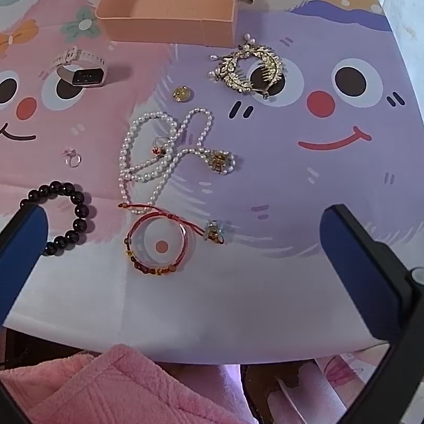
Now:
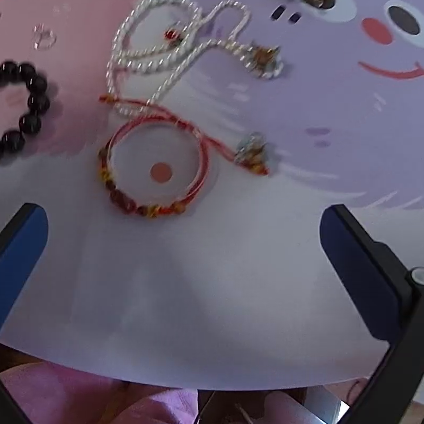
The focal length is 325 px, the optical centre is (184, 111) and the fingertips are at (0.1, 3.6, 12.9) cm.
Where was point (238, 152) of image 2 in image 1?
[205, 231]
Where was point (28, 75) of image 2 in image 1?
[71, 192]
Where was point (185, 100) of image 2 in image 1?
[171, 198]
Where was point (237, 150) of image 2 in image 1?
[205, 229]
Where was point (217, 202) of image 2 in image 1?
[196, 262]
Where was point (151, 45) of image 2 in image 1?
[145, 159]
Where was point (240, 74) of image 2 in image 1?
[206, 173]
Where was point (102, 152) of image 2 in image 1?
[126, 240]
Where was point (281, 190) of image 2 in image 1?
[234, 251]
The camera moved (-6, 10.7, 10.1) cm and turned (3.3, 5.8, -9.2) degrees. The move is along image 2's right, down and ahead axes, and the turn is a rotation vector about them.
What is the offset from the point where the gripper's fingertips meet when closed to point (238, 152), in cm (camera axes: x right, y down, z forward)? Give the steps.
Same point in image 1: (205, 231)
Lens distortion: too large to triangulate
Depth by eye ≈ 18.7 cm
Right of the camera = (x - centre x) * depth / focal length = (238 - 184) * 18.7 / 325 = 3.1 cm
Down from the camera = (y - centre y) * depth / focal length = (152 - 111) * 18.7 / 325 = 2.4 cm
From the fingertips = (right, down, depth) - fingertips = (3.1, 2.4, 18.7) - (0.1, 3.6, 12.9) = (3.0, -1.2, 5.8) cm
Would the fingertips close on that exact spot? no
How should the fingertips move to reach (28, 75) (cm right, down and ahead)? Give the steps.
Same point in image 1: (71, 192)
Lens distortion: too large to triangulate
Depth by eye ≈ 20.7 cm
Right of the camera ≈ -10.8 cm
Down from the camera ≈ -2.5 cm
From the fingertips = (right, down, depth) - fingertips = (-10.8, -2.5, 20.7) - (0.1, 3.6, 12.9) = (-10.9, -6.1, 7.8) cm
Would the fingertips close on that exact spot? no
